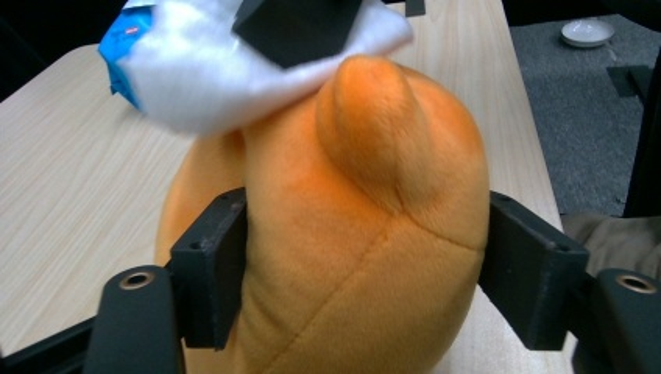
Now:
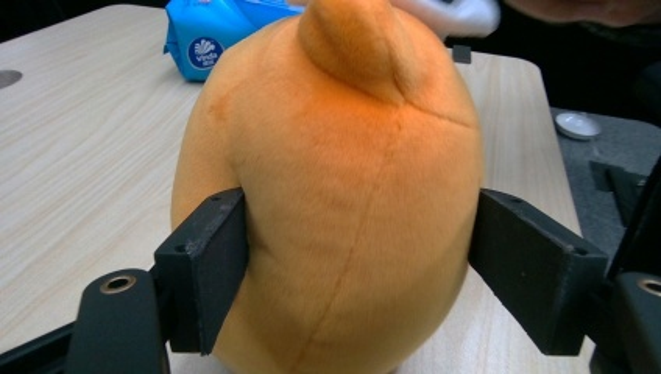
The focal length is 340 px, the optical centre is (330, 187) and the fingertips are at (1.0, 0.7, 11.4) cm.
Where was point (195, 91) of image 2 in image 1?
[151, 124]
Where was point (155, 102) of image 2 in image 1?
[117, 143]
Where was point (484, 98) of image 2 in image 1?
[440, 53]
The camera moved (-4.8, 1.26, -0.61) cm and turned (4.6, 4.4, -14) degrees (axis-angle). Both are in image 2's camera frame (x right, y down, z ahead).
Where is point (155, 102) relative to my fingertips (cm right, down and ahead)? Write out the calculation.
Same point in image 1: (117, 143)
Lens distortion: small
Corrected for the turn = (117, 143) rotated by (-4.6, -4.4, 14) degrees = (97, 114)
Parallax in x = 97 - 155 = -58 px
Pixels from centre = 97 - 330 = -233 px
Depth = (focal length * move right - pixels from centre * move ahead) / parallax = (340 * (-4.8) - (-233) * (-0.61)) / (-58) = (-1632 - 142.13) / (-58) = -1774.13 / (-58) = 30.6 cm
Right of the camera: about -16.0 cm
Down from the camera: about -7.7 cm
Offset = (right, down, depth) - fingertips = (-16.0, -7.7, 30.6) - (1.0, 0.7, 11.4) = (-17.0, -8.4, 19.2) cm
Is that point where the fingertips would close? no
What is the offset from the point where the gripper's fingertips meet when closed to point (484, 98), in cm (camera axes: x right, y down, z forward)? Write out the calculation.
Same point in image 1: (440, 53)
Lens distortion: small
Corrected for the turn = (440, 53) rotated by (-4.6, -4.4, 14) degrees = (434, 112)
Parallax in x = 434 - 484 = -50 px
Pixels from centre = 434 - 330 = 104 px
Depth = (focal length * move right - pixels from centre * move ahead) / parallax = (340 * (-4.8) - 104 * (-0.61)) / (-50) = (-1632 - (-63.44)) / (-50) = -1568.56 / (-50) = 31.4 cm
Right of the camera = (x - centre x) * depth / focal length = (484 - 330) * 31.4 / 340 = 14.2 cm
Down from the camera = (y - centre y) * depth / focal length = (98 - 187) * 31.4 / 340 = -8.2 cm
Offset = (right, down, depth) - fingertips = (14.2, -8.2, 31.4) - (1.0, 0.7, 11.4) = (13.2, -8.9, 20.0) cm
Is that point where the fingertips would close? no
